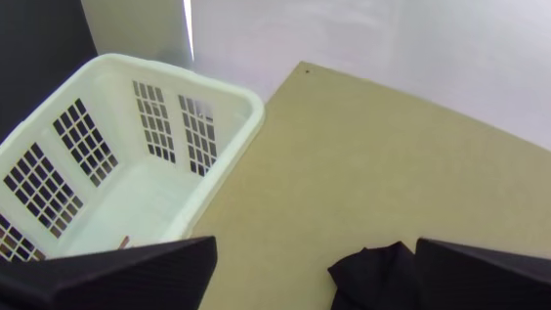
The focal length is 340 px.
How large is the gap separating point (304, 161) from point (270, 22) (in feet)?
1.355

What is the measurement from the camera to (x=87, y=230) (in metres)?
0.632

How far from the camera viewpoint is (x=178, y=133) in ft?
2.101

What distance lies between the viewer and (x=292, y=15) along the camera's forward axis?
2.199 ft

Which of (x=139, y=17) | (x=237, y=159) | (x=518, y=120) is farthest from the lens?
(x=139, y=17)

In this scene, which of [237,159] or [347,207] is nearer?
[347,207]

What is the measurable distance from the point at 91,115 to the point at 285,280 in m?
0.529

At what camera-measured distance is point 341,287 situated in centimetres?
31.4

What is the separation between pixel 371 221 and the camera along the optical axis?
0.373m

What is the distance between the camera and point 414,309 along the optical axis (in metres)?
0.277

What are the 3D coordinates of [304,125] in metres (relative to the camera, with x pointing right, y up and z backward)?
(0.041, 0.042, -0.476)

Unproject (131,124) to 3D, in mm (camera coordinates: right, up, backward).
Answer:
(-312, 65, -678)

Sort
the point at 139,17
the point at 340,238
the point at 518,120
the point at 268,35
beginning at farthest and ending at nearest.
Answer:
the point at 139,17 > the point at 268,35 > the point at 518,120 > the point at 340,238

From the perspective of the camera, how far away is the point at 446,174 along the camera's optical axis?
41.3 centimetres

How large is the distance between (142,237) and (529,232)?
669 mm

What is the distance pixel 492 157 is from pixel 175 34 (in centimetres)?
84.1

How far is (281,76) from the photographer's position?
80.6cm

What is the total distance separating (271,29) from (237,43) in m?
0.113

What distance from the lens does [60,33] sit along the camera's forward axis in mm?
971

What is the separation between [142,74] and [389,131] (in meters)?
0.446

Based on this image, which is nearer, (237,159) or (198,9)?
(237,159)

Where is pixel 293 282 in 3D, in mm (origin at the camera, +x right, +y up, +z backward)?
(17, -131, -330)

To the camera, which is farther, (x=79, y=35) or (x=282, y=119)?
(x=79, y=35)
